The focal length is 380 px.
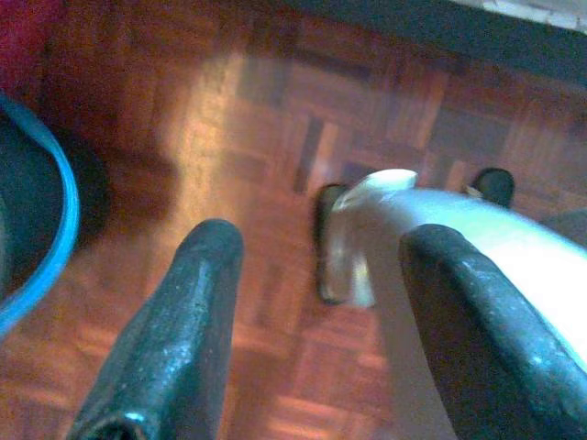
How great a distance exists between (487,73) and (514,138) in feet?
0.386

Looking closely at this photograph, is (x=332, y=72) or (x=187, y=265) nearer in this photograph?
(x=187, y=265)

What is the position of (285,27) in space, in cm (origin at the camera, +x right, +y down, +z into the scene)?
(-1.3, -30.7, 58.4)

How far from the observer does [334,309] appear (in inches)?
26.51

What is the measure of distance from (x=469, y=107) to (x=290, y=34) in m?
0.317

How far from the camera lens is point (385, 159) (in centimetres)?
62.1

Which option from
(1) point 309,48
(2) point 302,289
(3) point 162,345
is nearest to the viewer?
(3) point 162,345

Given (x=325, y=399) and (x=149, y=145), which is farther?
(x=325, y=399)

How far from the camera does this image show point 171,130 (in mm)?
619

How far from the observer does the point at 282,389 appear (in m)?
0.710

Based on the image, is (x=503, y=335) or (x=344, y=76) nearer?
(x=503, y=335)

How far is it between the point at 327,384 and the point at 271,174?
415 mm

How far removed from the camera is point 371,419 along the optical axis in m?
0.719

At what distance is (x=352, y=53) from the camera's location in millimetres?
593

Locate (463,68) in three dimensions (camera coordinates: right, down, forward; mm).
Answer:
(276, -246, 594)

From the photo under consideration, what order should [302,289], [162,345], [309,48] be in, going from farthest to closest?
[302,289], [309,48], [162,345]

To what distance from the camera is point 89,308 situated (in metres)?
0.664

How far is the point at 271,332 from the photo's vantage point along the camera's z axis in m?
0.685

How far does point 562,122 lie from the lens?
0.608 metres

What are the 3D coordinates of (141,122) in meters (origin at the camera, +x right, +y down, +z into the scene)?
(-0.256, -0.163, 0.618)

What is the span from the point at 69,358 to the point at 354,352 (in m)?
0.532

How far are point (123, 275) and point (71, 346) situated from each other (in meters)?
0.175

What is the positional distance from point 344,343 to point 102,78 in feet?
2.053
